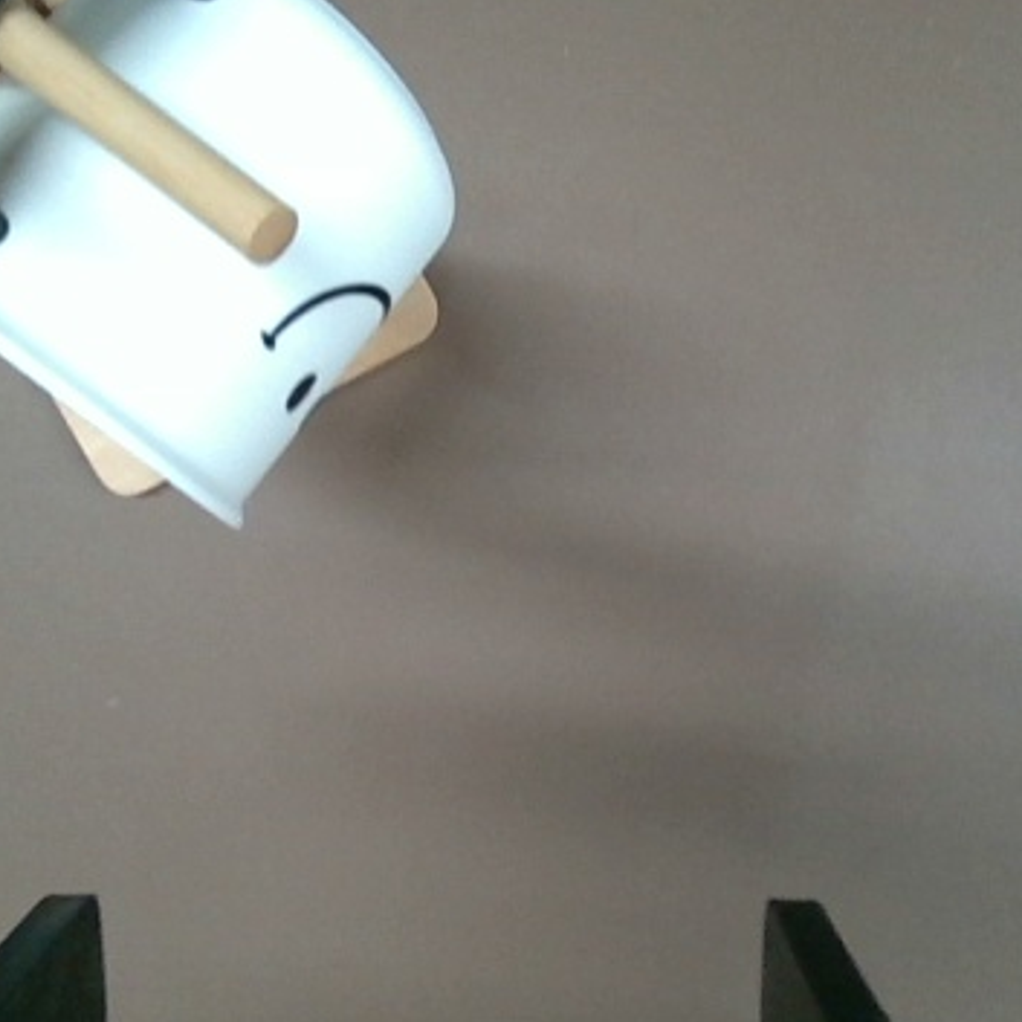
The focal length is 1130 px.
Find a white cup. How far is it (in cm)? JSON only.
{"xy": [195, 351], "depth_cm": 20.1}
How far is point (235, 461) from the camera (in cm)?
21.8
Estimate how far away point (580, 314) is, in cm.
49.7
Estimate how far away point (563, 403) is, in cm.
49.9
